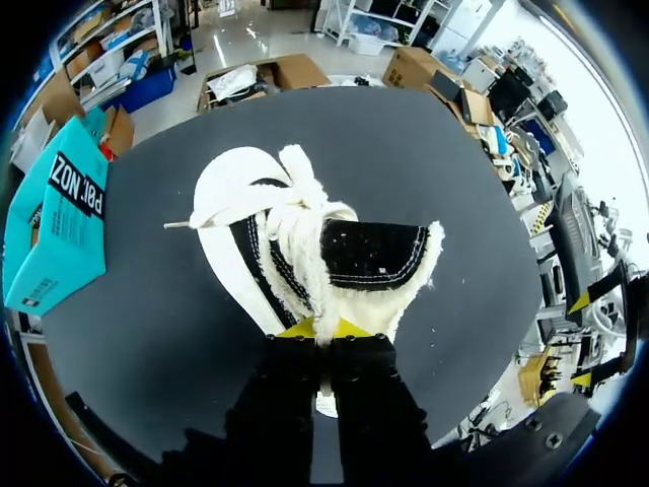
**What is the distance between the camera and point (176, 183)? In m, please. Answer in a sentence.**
Measured from the camera, point (176, 183) is 0.250 m away.

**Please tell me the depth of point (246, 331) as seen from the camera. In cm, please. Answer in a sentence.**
From the lens, point (246, 331) is about 21.5 cm away.

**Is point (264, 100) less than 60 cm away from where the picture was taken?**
Yes.

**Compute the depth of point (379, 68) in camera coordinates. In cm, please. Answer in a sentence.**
Point (379, 68) lies at roughly 183.7 cm from the camera.

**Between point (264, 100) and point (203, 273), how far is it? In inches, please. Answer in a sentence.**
The straight-line distance between point (203, 273) and point (264, 100) is 12.4 in.

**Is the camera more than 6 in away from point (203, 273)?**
Yes.

